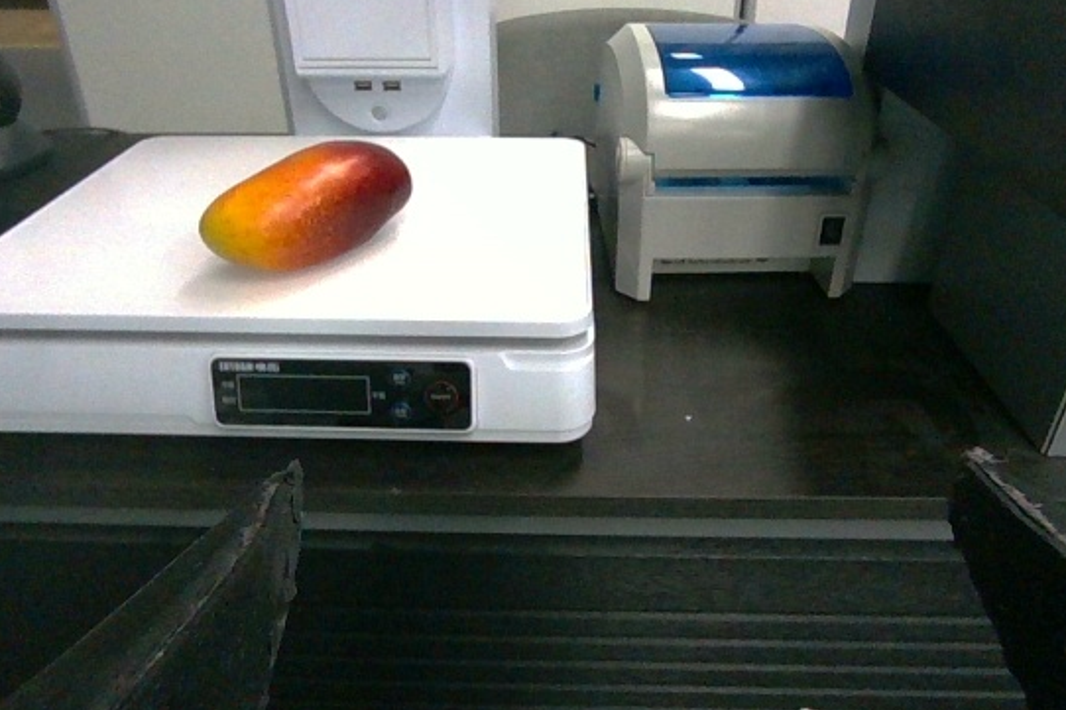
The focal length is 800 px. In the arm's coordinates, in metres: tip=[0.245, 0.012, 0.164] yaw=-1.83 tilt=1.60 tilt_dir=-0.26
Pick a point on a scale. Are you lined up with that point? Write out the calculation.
Scale: pixel (93, 321)
Going straight down, the gripper lands: below the image
Gap right in the image ≈ -0.231 m
Gap up in the image ≈ 0.259 m
Image right, in the arm's axes = (cos(yaw), sin(yaw)) = (cos(-1.83), sin(-1.83)) = (-0.256, -0.967)
Image up, in the arm's axes = (-sin(yaw), cos(yaw)) = (0.967, -0.256)
Move = gap right × image right + gap up × image up = -0.231 × (-0.256, -0.967) + 0.259 × (0.967, -0.256) = (0.310, 0.157) m
New position = tip + move = (0.245, 0.012) + (0.310, 0.157) = (0.555, 0.169) m
Length of the move = √(0.310² + 0.157²) = 0.347 m
Lined up (within 0.02 m)? 0.347 ≥ 0.02, so no
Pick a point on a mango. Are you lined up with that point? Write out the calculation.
Mango: pixel (317, 203)
Going straight down, the gripper lands: below the image
Gap right in the image ≈ -0.127 m
Gap up in the image ≈ 0.305 m
Image right, in the arm's axes = (cos(yaw), sin(yaw)) = (cos(-1.83), sin(-1.83)) = (-0.256, -0.967)
Image up, in the arm's axes = (-sin(yaw), cos(yaw)) = (0.967, -0.256)
Move = gap right × image right + gap up × image up = -0.127 × (-0.256, -0.967) + 0.305 × (0.967, -0.256) = (0.327, 0.045) m
New position = tip + move = (0.245, 0.012) + (0.327, 0.045) = (0.572, 0.057) m
Length of the move = √(0.327² + 0.045²) = 0.330 m
Lined up (within 0.02 m)? 0.330 ≥ 0.02, so no
